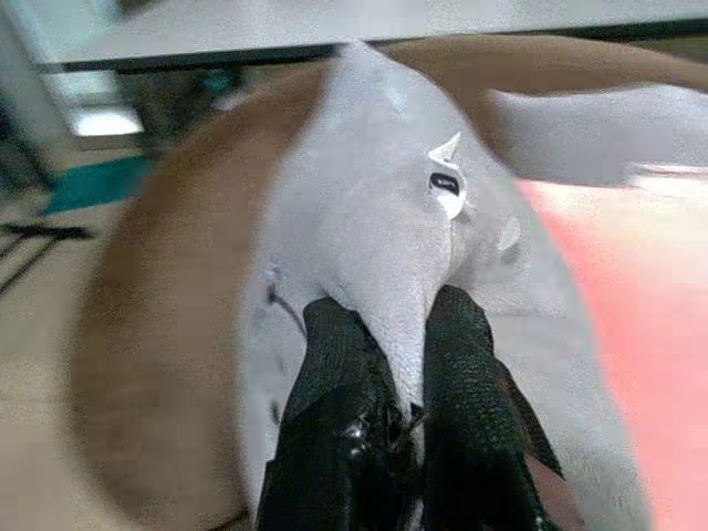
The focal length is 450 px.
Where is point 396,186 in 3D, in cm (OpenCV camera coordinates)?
(0.9, -1.6, 9.5)

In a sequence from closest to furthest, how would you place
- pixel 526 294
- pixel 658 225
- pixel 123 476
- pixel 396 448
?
pixel 396 448
pixel 526 294
pixel 658 225
pixel 123 476

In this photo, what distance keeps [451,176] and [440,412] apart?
0.06 metres

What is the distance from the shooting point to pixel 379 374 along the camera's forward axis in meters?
0.06

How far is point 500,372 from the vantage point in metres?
0.06

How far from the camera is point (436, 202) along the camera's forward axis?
3.53 inches

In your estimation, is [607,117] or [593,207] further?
[607,117]

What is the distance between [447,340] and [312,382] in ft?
0.07

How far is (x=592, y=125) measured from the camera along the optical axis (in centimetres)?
42.5

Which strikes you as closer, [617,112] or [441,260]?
[441,260]

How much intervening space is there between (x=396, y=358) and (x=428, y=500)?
0.02 meters

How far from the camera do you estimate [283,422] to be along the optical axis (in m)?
0.06

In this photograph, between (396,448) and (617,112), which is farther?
(617,112)

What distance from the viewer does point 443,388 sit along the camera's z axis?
6.2cm

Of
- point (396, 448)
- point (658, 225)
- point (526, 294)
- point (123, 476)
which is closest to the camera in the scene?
point (396, 448)

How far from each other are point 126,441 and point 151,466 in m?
0.03

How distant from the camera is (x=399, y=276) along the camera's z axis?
73 millimetres

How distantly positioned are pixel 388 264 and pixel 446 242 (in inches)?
0.50

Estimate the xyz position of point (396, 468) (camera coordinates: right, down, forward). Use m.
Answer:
(0.006, 0.028, 0.061)

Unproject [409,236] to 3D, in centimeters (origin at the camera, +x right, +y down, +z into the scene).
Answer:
(1.0, -0.5, 7.9)

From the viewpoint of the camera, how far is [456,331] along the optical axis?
0.223ft

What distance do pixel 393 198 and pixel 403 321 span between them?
0.097 ft

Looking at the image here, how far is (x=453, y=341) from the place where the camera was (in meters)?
0.07
